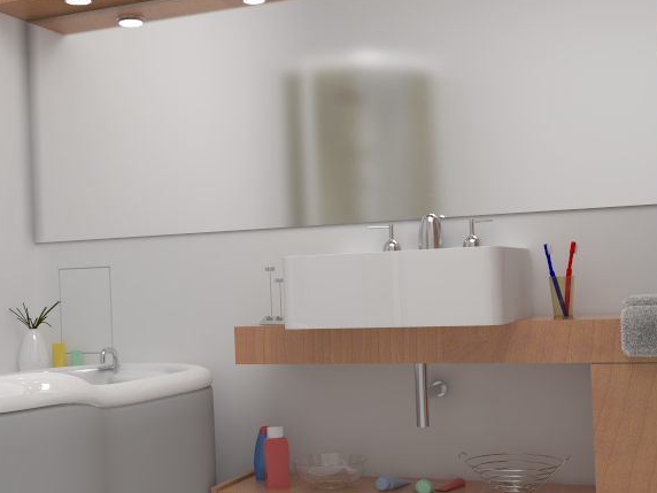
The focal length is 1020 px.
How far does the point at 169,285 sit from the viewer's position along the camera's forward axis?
3.79m

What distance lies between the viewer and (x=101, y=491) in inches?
104

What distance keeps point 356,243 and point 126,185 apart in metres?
0.95

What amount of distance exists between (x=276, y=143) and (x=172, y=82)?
487mm

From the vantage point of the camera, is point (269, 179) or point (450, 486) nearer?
point (450, 486)

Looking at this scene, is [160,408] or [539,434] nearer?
[160,408]

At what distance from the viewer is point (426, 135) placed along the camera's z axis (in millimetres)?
3451

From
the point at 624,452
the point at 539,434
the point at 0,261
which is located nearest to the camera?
the point at 624,452

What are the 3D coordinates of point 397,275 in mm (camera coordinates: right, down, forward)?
(197, 82, 2914)

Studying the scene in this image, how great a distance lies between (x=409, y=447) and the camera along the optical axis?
11.3ft

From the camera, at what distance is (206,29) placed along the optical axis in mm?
3745

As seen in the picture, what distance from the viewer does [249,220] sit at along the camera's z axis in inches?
145

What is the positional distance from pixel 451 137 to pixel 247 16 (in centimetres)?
88

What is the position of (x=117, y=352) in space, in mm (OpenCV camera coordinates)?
(-809, 406, 3862)

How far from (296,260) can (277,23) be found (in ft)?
3.43

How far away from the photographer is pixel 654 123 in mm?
3204

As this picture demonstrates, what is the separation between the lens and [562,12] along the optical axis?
3306 mm

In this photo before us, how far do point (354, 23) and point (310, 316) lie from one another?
1.12 meters

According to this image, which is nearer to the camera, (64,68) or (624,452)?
(624,452)

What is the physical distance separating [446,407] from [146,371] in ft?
3.59

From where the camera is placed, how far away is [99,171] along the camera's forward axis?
3894 mm

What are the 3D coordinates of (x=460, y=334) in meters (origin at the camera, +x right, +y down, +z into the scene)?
(0.39, 0.26, 3.04)

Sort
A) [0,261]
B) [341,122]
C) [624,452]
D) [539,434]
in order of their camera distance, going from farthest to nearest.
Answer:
1. [0,261]
2. [341,122]
3. [539,434]
4. [624,452]
